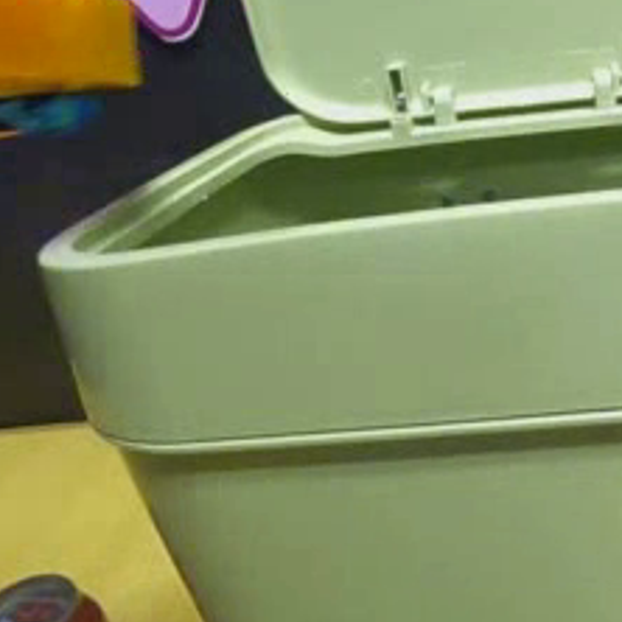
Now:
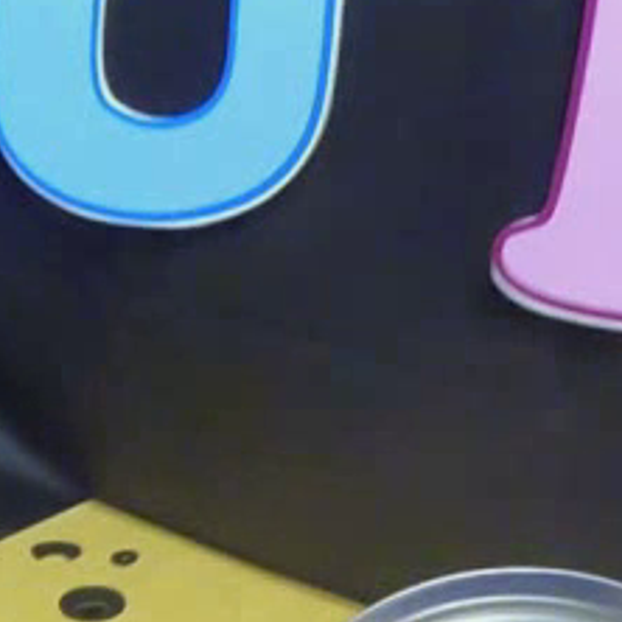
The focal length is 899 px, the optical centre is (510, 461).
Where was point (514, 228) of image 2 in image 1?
out of view
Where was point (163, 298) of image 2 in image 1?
out of view
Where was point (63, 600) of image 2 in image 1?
out of view
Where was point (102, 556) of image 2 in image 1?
out of view
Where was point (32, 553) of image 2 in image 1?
out of view
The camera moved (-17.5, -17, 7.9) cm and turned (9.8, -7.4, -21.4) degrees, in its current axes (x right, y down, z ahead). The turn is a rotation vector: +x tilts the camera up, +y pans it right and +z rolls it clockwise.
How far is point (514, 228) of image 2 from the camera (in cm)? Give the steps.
Same point in image 1: out of view, so can't triangulate
Depth by eye ≈ 45.7 cm
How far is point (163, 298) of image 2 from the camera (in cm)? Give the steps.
Same point in image 1: out of view, so can't triangulate
Depth by eye ≈ 57.1 cm
